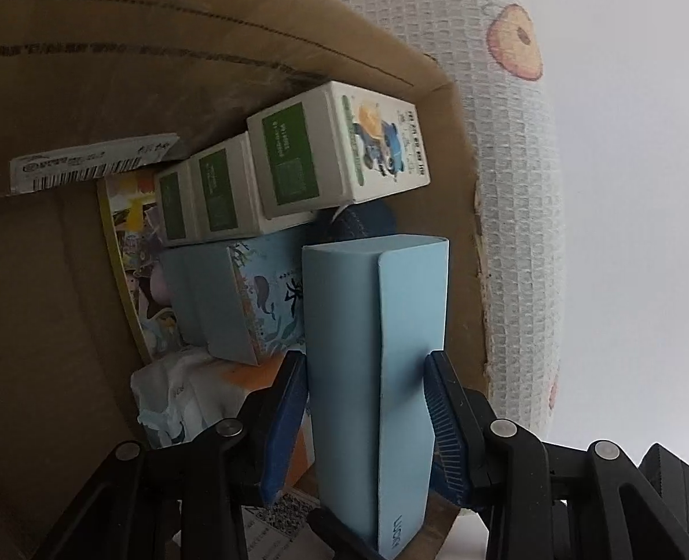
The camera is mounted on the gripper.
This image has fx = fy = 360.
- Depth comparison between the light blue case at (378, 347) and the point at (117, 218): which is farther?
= point at (117, 218)
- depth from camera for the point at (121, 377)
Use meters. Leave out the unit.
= 0.195
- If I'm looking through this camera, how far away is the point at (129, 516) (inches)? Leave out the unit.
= 1.9
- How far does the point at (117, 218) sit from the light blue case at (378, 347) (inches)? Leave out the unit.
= 6.5
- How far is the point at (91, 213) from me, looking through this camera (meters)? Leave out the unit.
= 0.176
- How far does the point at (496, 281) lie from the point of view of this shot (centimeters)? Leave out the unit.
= 20.4
